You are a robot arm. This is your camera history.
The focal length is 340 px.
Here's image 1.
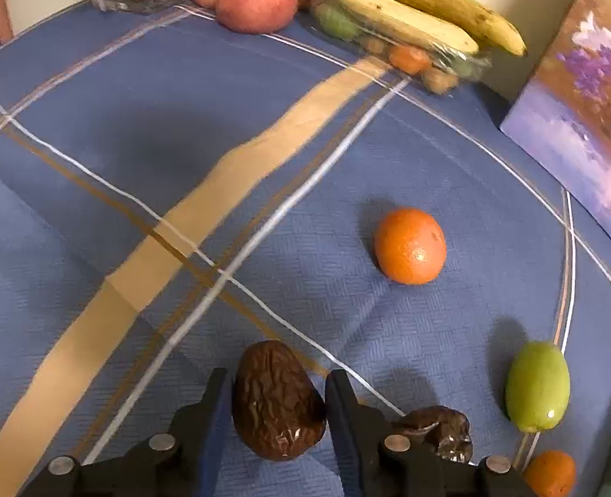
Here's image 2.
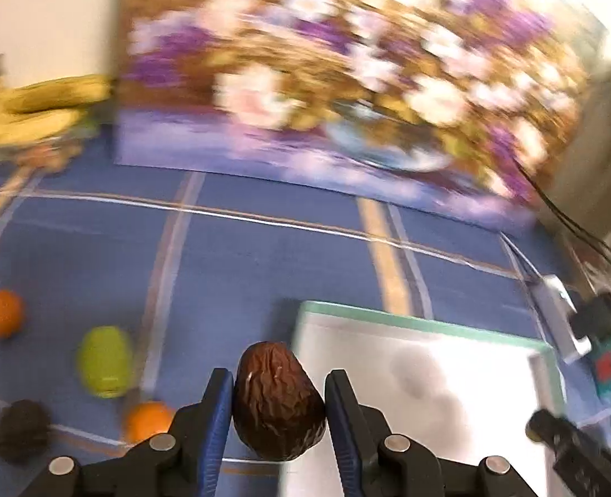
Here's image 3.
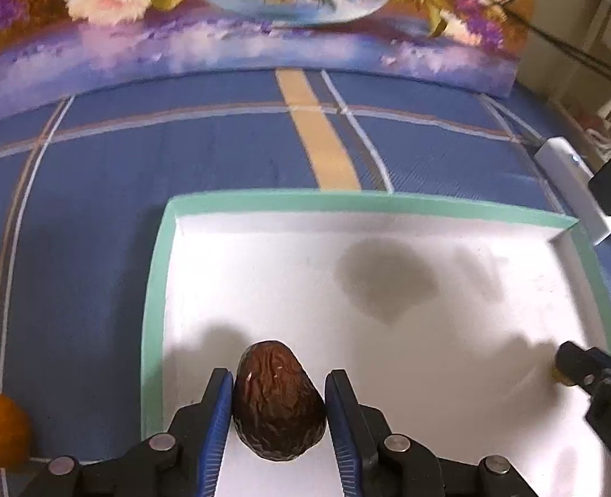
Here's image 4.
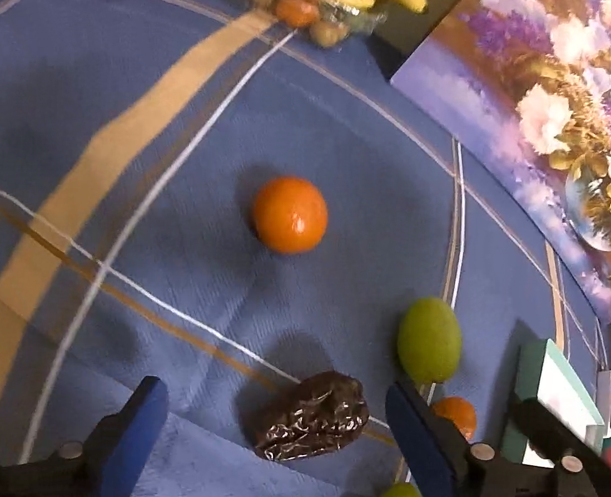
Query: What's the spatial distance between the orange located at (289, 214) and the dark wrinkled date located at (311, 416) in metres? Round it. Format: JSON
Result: {"answer_m": 0.09}
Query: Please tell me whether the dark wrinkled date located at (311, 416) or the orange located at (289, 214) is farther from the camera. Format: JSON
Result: {"answer": "orange"}
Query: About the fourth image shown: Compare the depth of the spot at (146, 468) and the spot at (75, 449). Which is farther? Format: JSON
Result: {"answer": "spot at (146, 468)"}
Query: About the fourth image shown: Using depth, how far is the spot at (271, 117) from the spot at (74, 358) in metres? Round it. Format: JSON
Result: {"answer_m": 0.18}
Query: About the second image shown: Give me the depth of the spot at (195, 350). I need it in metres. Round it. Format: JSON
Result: {"answer_m": 0.24}
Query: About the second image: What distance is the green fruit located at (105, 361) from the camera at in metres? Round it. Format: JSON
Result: {"answer_m": 0.18}
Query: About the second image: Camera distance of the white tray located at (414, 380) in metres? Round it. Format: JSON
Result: {"answer_m": 0.26}
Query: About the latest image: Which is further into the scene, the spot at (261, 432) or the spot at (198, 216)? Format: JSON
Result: {"answer": "spot at (198, 216)"}
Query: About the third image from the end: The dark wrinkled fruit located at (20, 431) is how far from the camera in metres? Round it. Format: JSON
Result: {"answer_m": 0.14}
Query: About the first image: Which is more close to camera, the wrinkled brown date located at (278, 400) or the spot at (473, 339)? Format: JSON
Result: {"answer": "wrinkled brown date located at (278, 400)"}
